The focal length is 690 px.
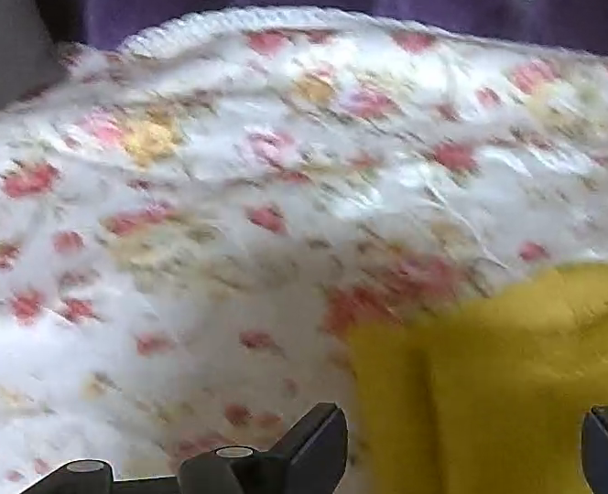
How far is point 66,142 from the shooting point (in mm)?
301

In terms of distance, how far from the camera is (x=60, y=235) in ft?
0.842

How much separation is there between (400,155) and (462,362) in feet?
0.409

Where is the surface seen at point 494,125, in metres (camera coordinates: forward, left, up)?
(0.323, -0.092, 0.060)

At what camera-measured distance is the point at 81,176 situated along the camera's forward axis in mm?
288

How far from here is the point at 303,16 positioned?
1.288 feet

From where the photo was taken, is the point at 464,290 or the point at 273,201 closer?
the point at 464,290

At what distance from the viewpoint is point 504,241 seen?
0.254m

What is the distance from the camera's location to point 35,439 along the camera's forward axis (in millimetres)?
187

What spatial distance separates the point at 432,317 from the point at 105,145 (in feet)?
0.559

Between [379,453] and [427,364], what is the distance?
3.5 centimetres

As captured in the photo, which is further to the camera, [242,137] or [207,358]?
[242,137]

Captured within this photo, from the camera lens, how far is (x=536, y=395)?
18.4cm

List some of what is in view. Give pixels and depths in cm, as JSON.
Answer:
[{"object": "floral bedspread", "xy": [153, 222], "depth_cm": 25.9}]

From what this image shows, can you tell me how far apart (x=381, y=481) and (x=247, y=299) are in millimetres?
84

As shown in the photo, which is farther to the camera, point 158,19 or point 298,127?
point 158,19

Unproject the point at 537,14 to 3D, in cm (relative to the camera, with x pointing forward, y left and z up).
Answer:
(39.3, -14.0, 14.8)

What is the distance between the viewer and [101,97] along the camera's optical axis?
34.4cm
